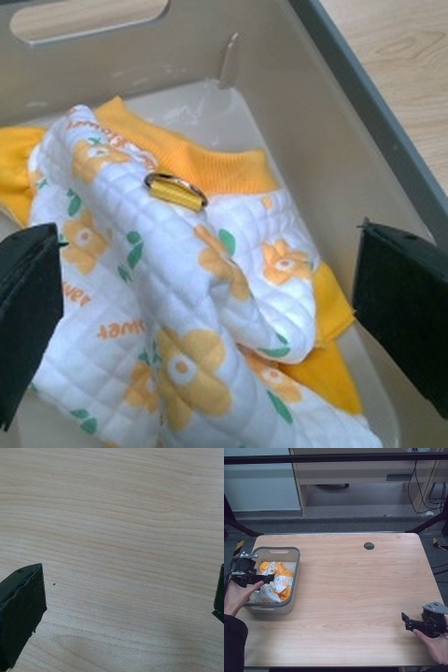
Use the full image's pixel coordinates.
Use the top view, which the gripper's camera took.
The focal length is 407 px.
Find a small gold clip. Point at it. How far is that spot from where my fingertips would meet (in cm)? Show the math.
Where the fingertips would meet: at (201, 250), depth ≈ 11.4 cm
Small gold clip: at (176, 193), depth ≈ 14.8 cm
Ahead = object depth − fingertip depth = 14.8 − 11.4 = 3.4 cm
Right of the fingertips ≈ -0.6 cm
Down from the fingertips ≈ -1.9 cm
Distance = √(ahead² + right² + down²) = √(3.4² + (-0.6)² + (-1.9)²) = 3.9 cm
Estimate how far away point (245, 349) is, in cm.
15.7
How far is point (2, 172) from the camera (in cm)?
22.2
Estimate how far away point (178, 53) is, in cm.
24.4
